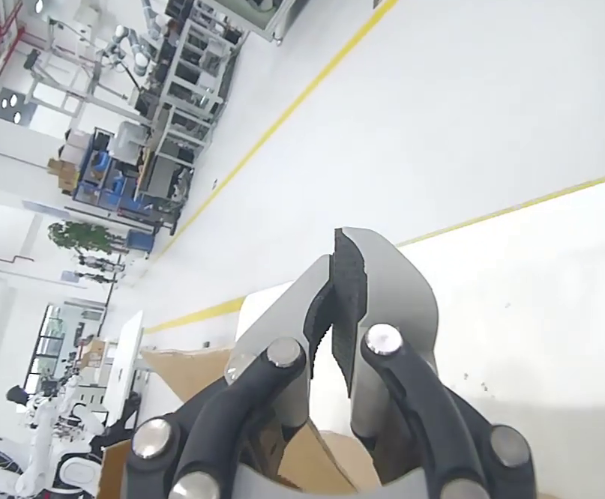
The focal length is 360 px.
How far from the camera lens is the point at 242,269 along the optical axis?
274.6cm

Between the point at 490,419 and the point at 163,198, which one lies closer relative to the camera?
the point at 490,419

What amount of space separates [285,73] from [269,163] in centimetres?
88.9

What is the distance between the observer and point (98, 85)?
5724 mm

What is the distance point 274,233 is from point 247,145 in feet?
4.83

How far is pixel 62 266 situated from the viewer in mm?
7068

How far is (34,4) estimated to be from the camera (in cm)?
590.7

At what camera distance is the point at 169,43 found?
4905 mm

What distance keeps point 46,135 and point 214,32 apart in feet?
11.14

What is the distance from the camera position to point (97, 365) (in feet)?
14.29

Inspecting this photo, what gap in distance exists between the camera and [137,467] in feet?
0.22

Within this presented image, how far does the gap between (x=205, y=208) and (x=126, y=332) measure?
2212 mm

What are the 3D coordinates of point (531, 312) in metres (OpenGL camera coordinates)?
(0.185, -0.052, -0.275)

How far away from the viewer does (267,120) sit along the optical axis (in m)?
3.18

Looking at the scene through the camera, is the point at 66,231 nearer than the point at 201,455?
No

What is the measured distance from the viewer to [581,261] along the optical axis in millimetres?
249

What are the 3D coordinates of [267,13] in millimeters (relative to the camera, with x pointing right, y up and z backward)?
(-338, 2131, -3299)

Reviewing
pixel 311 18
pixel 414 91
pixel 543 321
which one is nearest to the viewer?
pixel 543 321

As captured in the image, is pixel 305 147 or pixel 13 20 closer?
pixel 305 147

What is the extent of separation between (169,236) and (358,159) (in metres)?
4.78

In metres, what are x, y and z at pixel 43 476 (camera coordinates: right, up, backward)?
(-1.324, -1.159, -1.847)

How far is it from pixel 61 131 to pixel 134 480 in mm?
7916

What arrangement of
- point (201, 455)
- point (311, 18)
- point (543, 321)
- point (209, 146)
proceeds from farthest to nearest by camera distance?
1. point (209, 146)
2. point (311, 18)
3. point (543, 321)
4. point (201, 455)
